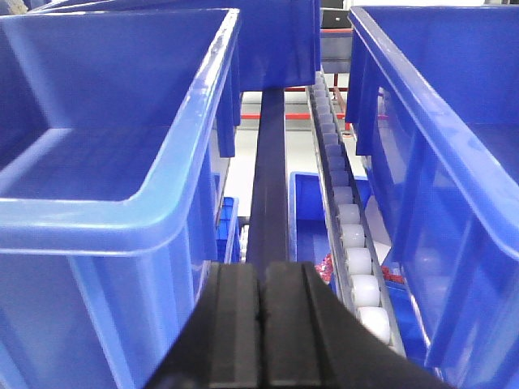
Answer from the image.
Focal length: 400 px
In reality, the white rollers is 2 cm wide.
